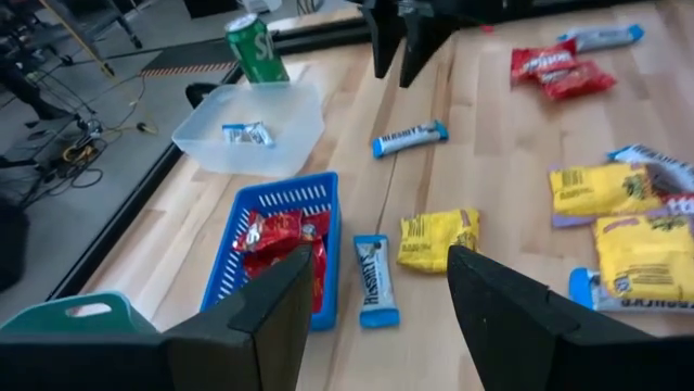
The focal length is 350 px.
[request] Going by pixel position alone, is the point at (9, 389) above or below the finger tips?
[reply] Below.
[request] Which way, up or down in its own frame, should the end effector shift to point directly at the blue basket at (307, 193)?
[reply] Down.
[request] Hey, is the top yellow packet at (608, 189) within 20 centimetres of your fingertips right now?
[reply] Nope.
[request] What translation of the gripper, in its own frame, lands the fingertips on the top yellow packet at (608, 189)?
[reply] Right 20.6 centimetres, then down 3.7 centimetres, then forward 18.1 centimetres.
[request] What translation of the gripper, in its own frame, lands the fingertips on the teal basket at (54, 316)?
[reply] Left 28.2 centimetres, then down 15.5 centimetres, then forward 16.5 centimetres.
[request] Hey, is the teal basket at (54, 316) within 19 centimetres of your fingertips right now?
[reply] Nope.
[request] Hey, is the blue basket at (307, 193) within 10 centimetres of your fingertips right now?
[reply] Nope.
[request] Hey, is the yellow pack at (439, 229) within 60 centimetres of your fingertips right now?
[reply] Yep.
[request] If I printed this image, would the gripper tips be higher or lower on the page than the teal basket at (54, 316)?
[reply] Higher.
